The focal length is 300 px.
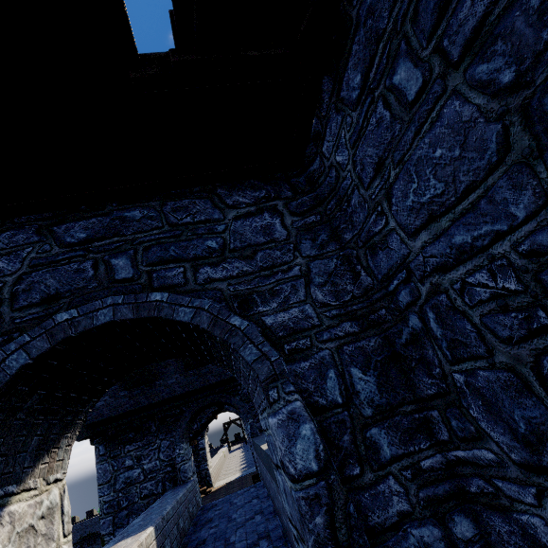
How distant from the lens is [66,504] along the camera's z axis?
413cm

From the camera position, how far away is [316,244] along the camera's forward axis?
4.07m

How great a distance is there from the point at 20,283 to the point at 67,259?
0.52 meters

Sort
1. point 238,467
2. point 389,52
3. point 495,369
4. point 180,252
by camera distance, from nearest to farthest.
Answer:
point 495,369, point 389,52, point 180,252, point 238,467

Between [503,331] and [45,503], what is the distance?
528cm

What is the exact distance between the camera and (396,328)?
335 centimetres

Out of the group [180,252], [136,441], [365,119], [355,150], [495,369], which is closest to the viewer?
[495,369]

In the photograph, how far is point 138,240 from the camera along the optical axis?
383cm

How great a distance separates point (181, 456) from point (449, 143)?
1450 centimetres

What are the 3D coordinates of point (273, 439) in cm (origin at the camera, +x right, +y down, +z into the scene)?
(-1, 193, 352)

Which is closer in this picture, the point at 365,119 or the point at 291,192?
the point at 365,119

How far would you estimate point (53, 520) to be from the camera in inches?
149

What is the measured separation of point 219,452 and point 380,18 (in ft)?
136

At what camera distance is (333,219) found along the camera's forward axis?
4.07 meters

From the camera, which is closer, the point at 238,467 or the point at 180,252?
the point at 180,252

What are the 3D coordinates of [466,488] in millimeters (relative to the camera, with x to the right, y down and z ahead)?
(1799, 2011, 2805)

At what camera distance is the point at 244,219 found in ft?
13.6

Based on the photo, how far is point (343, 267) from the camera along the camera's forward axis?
387 centimetres

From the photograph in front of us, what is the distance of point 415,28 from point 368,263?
2188 millimetres

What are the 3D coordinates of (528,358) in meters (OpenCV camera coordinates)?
(1.72, 0.57, 2.02)

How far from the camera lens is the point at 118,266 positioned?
12.0 feet

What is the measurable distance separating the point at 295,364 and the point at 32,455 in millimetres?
3325

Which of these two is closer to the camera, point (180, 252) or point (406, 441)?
point (406, 441)
